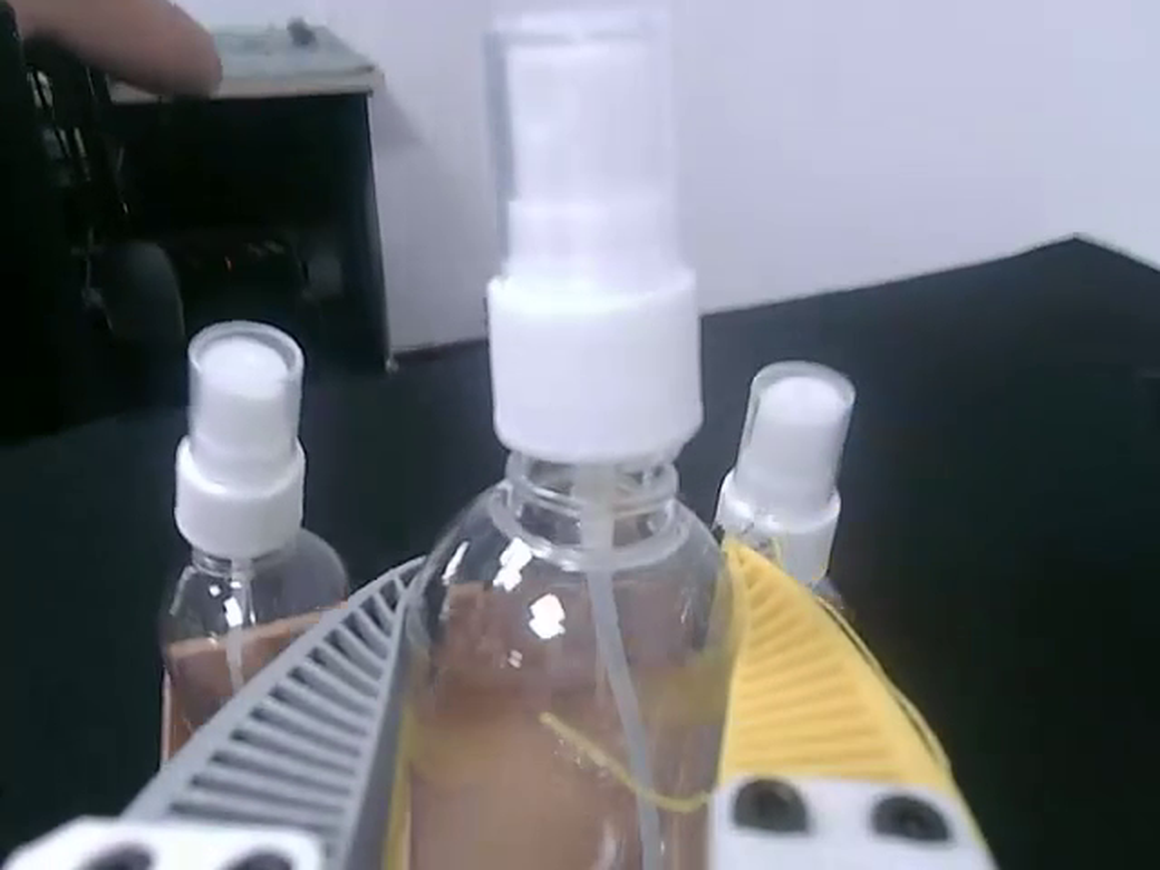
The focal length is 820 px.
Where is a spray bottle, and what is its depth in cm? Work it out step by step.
Location: (780, 506)
Opposite edges: (726, 477), (835, 485)
Apparent size = sqrt((835 - 726)**2 + (485 - 477)**2) = 109 px
True size ~ 1.9 cm
Depth = focal length * true size / apparent size = 820 * 1.9 / 109 = 14.3 cm
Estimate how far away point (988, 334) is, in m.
0.537
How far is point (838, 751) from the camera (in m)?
0.086
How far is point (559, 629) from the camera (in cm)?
9.5
